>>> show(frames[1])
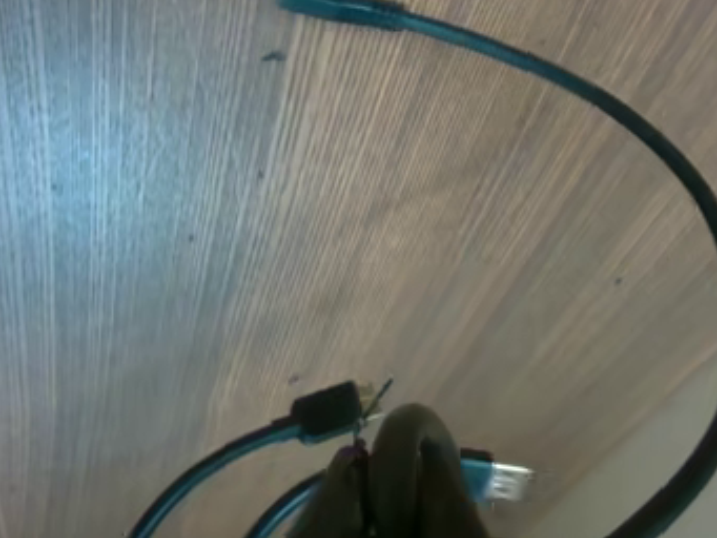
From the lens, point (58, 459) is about 42.4 centimetres away.
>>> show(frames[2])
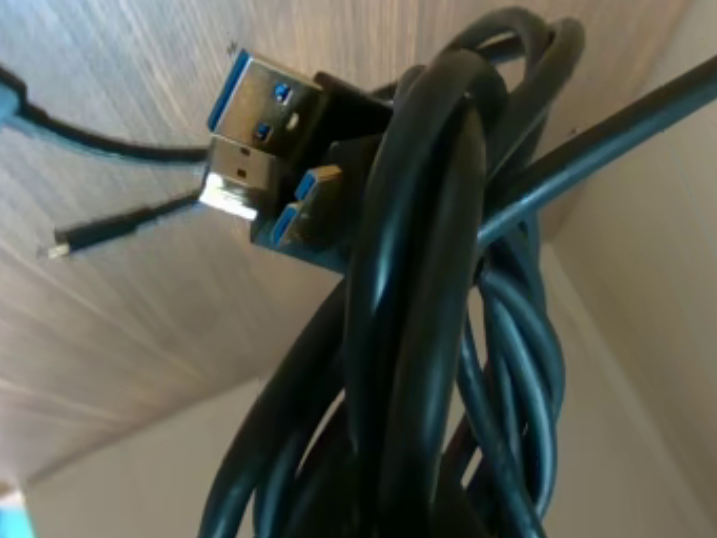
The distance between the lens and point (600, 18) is 46.6 centimetres.
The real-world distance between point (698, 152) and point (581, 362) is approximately 41.9 centimetres.
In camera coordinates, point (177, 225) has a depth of 47.6 centimetres.
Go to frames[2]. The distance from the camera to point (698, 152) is 57.9 centimetres.
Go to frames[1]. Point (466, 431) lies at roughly 52.9 centimetres from the camera.
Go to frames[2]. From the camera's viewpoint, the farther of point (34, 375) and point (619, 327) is point (619, 327).
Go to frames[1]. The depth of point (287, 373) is 40.3 centimetres.
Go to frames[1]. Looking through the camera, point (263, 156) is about 27.4 centimetres away.
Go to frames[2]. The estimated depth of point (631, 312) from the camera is 83.9 centimetres.
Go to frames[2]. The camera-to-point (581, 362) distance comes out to 92.9 centimetres.
